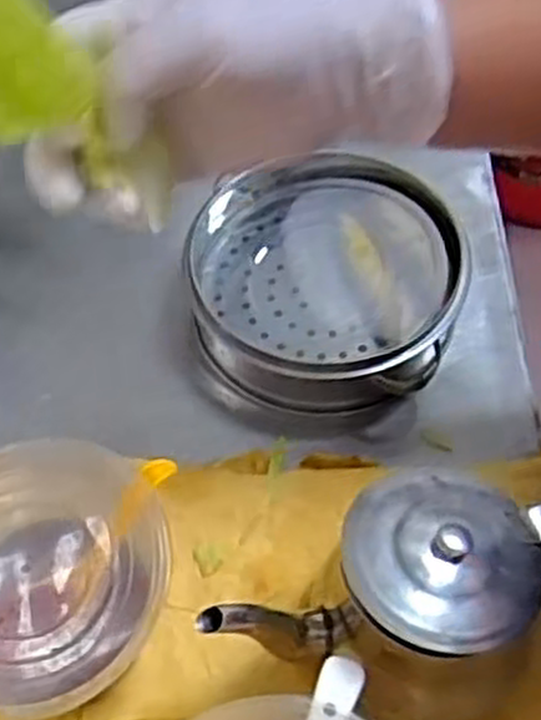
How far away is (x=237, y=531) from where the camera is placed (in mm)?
562

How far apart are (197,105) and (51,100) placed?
0.05 meters

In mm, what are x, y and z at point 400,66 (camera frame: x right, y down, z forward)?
(50, -113, 376)

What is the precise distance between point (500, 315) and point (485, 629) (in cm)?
33.5

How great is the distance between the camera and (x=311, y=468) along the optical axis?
59.3 cm

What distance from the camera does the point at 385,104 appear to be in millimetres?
383

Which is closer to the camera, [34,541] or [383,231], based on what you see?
[34,541]

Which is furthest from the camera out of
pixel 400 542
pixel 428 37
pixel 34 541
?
pixel 34 541

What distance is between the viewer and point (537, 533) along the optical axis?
1.418 ft

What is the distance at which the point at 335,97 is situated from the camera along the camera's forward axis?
1.216 ft

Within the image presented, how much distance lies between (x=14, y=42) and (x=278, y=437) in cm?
36.5

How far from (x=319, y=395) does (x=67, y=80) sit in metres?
0.35

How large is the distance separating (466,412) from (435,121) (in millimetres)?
288

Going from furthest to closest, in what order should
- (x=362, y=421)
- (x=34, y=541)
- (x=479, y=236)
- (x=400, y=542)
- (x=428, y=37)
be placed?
1. (x=479, y=236)
2. (x=362, y=421)
3. (x=34, y=541)
4. (x=400, y=542)
5. (x=428, y=37)

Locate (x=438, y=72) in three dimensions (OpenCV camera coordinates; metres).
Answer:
(0.065, -0.112, 0.382)

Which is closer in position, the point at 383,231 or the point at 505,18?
the point at 505,18

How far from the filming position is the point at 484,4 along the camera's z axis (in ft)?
1.27

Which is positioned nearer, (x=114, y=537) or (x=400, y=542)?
(x=400, y=542)

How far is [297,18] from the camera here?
36.0 centimetres

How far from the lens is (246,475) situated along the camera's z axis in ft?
1.91

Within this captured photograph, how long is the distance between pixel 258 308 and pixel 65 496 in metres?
0.24

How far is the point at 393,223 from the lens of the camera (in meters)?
0.68

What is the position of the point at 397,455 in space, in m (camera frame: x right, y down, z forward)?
(0.085, 0.066, 0.630)
